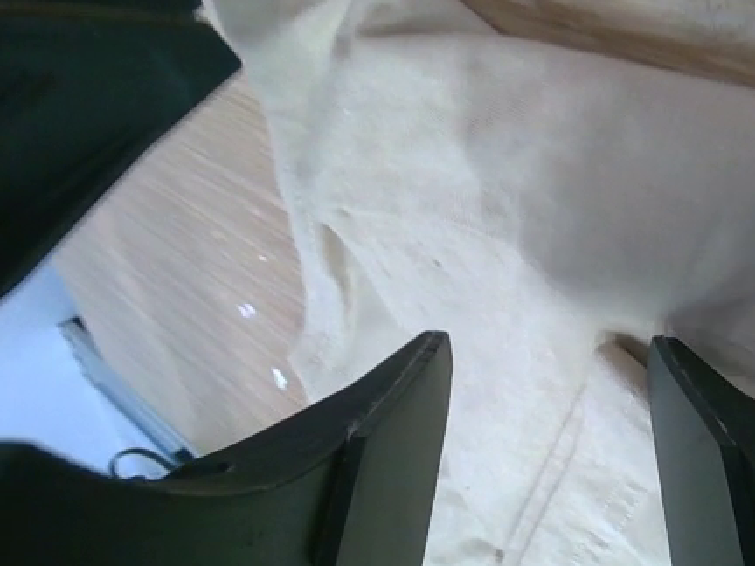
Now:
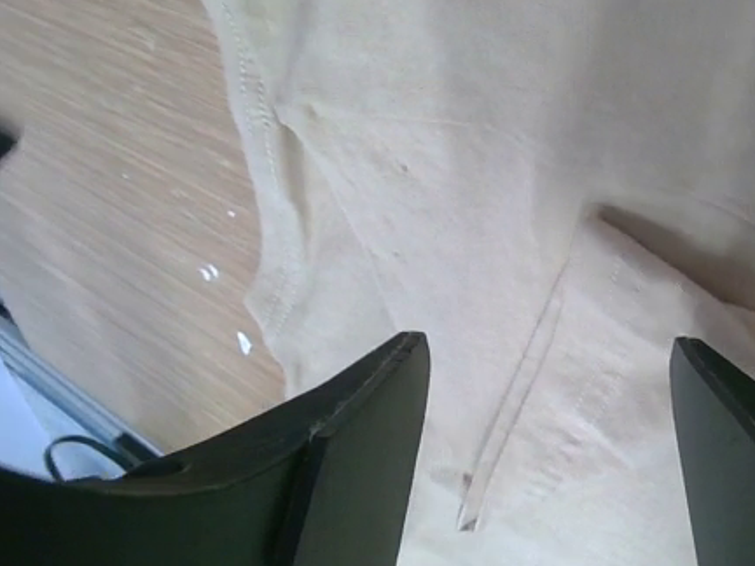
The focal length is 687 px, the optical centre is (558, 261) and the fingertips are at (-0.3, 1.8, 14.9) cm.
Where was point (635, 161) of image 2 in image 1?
[644, 286]
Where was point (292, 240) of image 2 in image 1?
[334, 309]
